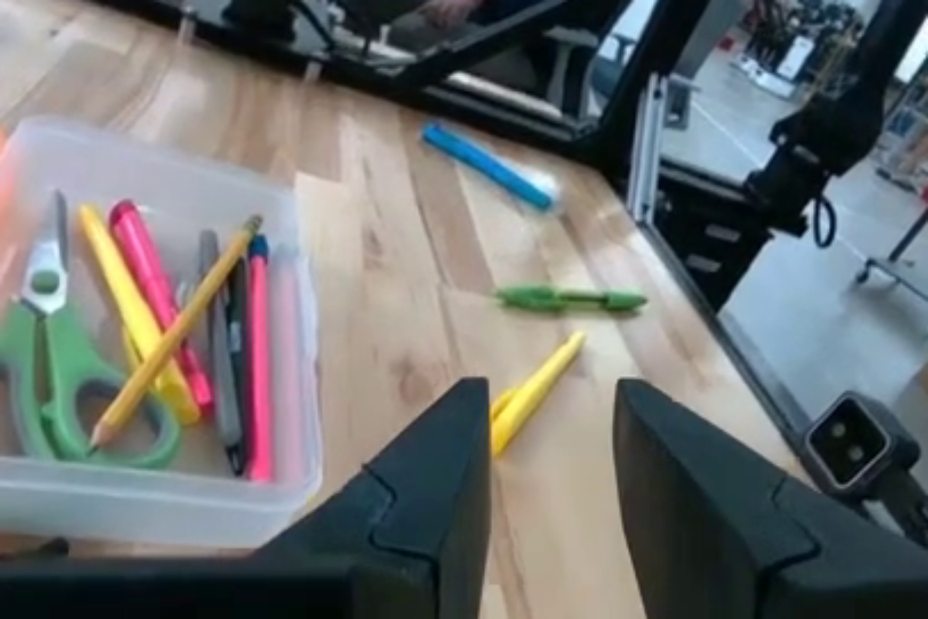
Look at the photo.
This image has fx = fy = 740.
Q: quick one: does the yellow marker seen at (517,405) move right or left to get to the pencil seen at (120,410)?
A: left
Q: To reach the yellow marker seen at (517,405), which way would the pink pen seen at (126,222) need to slide across the image, right or left?
A: right
Q: To drag the pink pen seen at (126,222) across to the yellow marker seen at (517,405), does it go up or down in the image?
A: down
Q: With respect to the camera, is the pencil seen at (120,410) moved farther or closer when it's brought to the yellow marker seen at (517,405)?
A: farther
